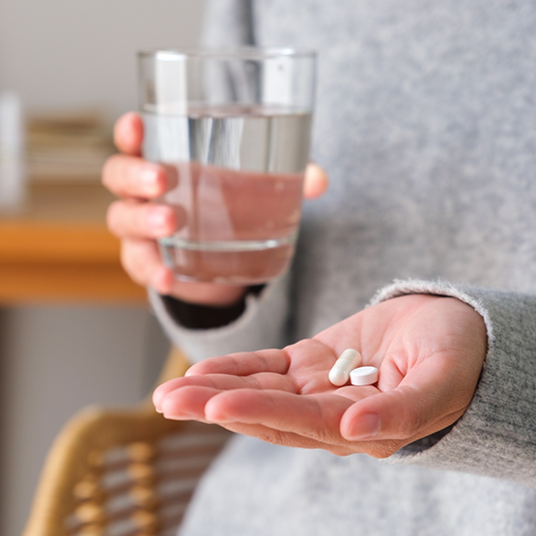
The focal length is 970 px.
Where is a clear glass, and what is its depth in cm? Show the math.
Location: (231, 155)
Edges: (225, 51), (237, 283)
Size in the image = sqrt((237 - 225)**2 + (283 - 51)**2) = 232 px
True size ~ 11.8 cm
Distance from the camera = focal length * true size / size in the image = 970 * 11.8 / 232 = 49.3 cm
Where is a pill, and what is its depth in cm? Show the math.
Location: (344, 366)
Edges: (333, 384), (355, 350)
Size in the image = sqrt((355 - 333)**2 + (384 - 350)**2) = 40 px
True size ~ 1.7 cm
Distance from the camera = focal length * true size / size in the image = 970 * 1.7 / 40 = 41.2 cm
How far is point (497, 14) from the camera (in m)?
0.559
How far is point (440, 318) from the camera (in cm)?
39.2
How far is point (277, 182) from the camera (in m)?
0.496
